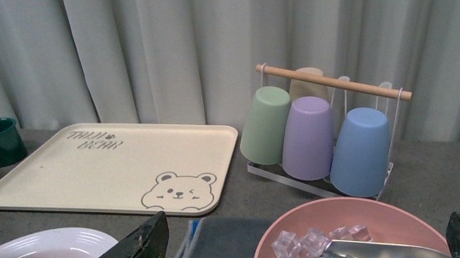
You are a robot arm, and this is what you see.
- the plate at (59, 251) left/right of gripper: left
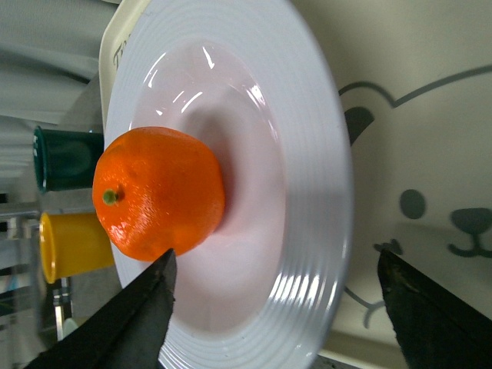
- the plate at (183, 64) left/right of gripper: left
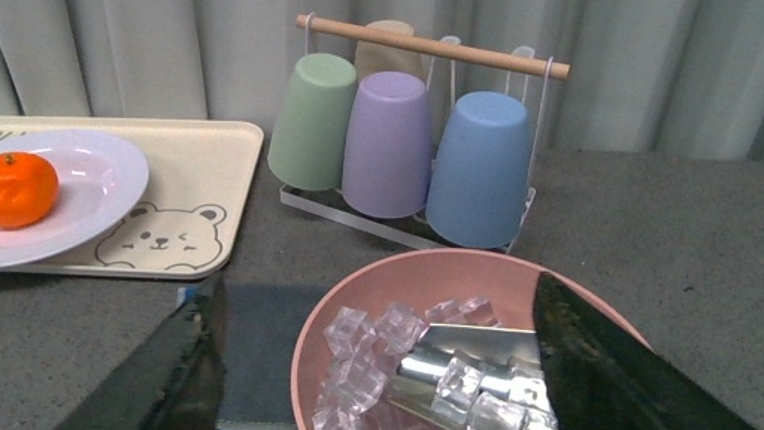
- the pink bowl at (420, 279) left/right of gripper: right
